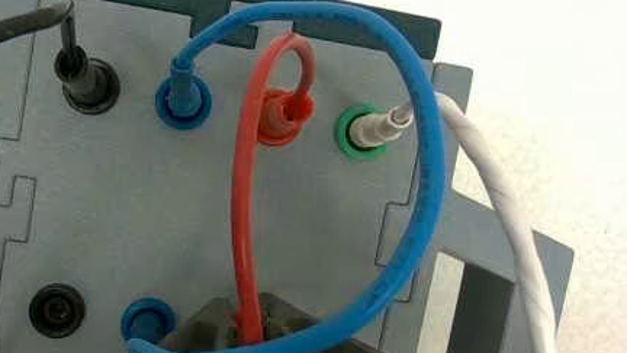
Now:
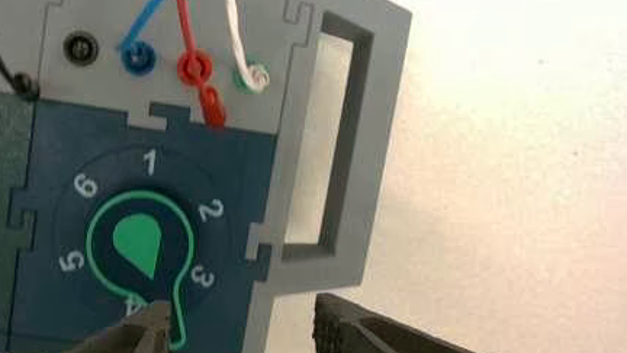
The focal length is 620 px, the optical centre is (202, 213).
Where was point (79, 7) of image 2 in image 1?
[54, 246]
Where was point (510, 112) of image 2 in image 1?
out of view
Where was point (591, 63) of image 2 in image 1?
out of view
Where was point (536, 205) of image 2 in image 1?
out of view
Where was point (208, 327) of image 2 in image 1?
out of view
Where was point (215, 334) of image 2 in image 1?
out of view
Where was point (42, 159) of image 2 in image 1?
out of view
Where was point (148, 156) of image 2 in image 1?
out of view
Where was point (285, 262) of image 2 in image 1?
out of view
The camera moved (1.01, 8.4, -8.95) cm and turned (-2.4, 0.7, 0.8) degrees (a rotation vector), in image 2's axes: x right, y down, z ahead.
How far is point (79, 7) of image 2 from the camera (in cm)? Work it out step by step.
Same point in image 1: (54, 246)
Lens distortion: small
With the camera's turn undone = (54, 246) rotated by (2.4, -0.7, -0.8) degrees = (46, 222)
Shift in y = 222 - 7 = 215 px
Pixels from centre = 222 - 213 = 9 px
Depth = (focal length × move down - pixels from centre × move ahead) / shift = (620 × 8.4 - 9 × (-8.95)) / 215 = (5208 - (-80.55)) / 215 = 5288.55 / 215 = 24.6 cm
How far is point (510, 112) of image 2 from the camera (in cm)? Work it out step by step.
Same point in image 1: out of view, so can't triangulate
Depth ≈ 34.8 cm
